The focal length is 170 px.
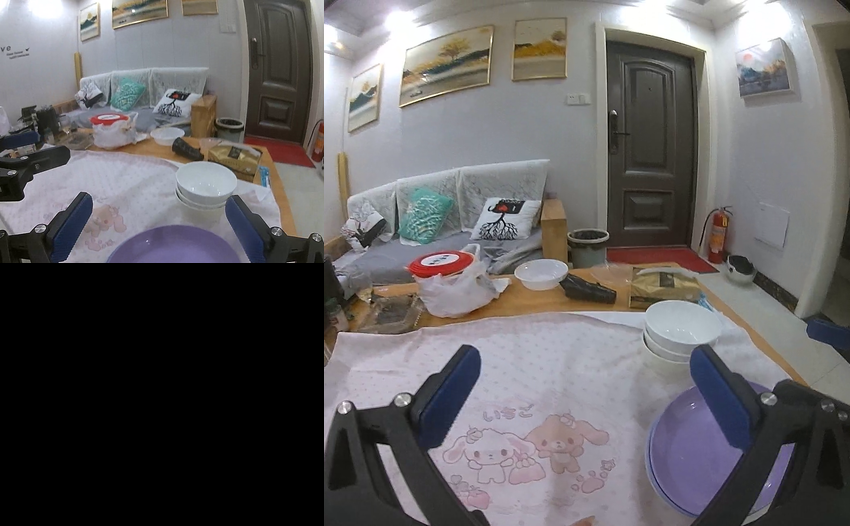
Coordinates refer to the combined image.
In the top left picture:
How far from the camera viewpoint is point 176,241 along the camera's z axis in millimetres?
235

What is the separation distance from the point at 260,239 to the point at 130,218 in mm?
311

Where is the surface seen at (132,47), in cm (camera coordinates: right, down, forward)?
(-36.0, -107.7, 190.0)

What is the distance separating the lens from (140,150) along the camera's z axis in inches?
24.82

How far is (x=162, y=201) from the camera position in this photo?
367mm

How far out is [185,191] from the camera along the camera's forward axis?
0.891ft

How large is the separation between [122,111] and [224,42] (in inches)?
53.25

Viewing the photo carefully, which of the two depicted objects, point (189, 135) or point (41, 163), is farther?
point (189, 135)

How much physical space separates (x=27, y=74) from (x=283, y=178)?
2.988 metres

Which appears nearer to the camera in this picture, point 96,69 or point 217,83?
point 217,83

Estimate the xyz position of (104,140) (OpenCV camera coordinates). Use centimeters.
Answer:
(-22.1, 3.2, 61.6)

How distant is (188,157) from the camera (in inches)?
21.89

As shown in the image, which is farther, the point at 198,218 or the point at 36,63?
the point at 36,63

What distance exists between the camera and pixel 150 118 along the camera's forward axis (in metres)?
1.477

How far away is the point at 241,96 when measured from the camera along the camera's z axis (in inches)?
64.62

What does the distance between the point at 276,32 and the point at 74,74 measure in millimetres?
2868

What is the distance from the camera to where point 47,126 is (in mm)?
763

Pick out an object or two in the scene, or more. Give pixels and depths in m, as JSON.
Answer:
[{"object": "stacked white ceramic bowls", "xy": [205, 180], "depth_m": 0.325}]
